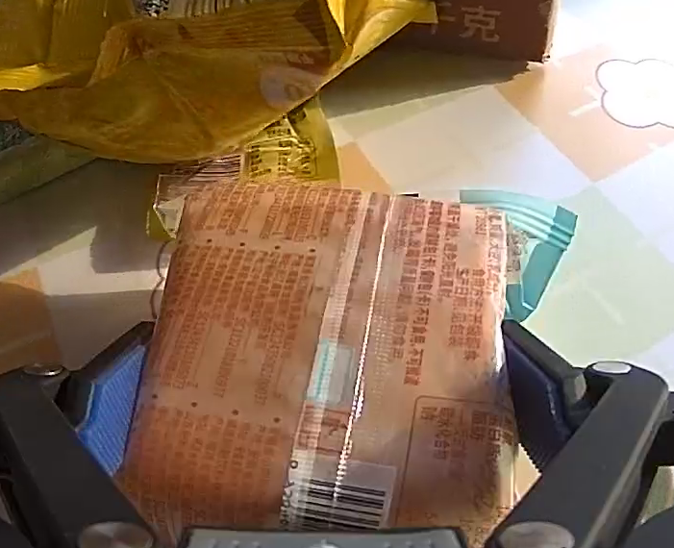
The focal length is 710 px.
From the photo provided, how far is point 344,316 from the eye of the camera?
0.122m

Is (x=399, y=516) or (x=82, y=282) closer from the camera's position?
(x=399, y=516)

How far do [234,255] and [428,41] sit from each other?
0.151 meters

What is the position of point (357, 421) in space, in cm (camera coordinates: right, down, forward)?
(0.3, 2.4, 11.3)

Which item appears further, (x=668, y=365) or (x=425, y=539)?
(x=668, y=365)

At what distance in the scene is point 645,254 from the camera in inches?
7.72

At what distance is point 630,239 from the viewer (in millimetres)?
200

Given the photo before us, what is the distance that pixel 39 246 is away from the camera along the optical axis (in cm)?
21.3

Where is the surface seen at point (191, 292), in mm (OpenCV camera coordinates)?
(-26, 4, 126)

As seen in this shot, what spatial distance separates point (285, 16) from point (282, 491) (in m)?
0.104

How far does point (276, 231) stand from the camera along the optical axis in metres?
0.131

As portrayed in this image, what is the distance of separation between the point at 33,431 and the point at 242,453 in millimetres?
41

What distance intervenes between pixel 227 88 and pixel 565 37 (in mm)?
148

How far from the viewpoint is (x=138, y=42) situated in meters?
0.160

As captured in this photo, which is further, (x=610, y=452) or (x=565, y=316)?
(x=565, y=316)

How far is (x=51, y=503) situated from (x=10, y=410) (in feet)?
0.072

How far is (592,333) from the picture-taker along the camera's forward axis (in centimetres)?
18.4

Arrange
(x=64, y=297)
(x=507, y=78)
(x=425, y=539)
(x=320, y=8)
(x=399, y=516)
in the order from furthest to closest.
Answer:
(x=507, y=78) → (x=64, y=297) → (x=320, y=8) → (x=399, y=516) → (x=425, y=539)

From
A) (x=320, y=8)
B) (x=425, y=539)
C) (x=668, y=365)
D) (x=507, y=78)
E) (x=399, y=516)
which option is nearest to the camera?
(x=425, y=539)

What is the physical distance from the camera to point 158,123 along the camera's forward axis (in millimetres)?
174

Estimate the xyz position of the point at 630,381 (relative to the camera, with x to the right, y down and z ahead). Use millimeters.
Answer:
(40, 16, 91)

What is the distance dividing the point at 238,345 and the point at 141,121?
79mm

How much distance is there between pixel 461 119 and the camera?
0.233 m
